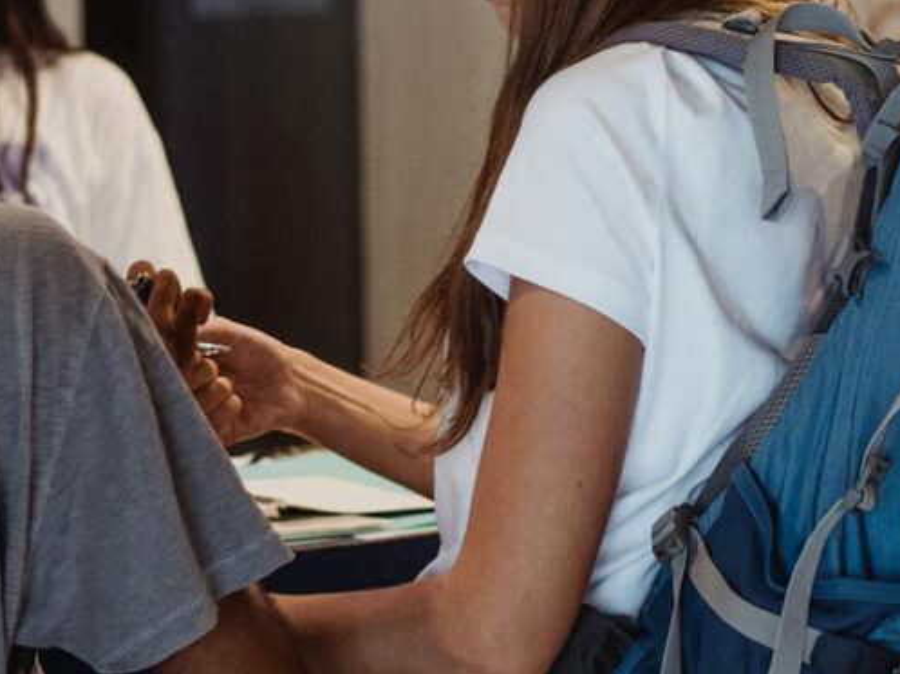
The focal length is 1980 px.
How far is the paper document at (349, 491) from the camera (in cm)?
218.9
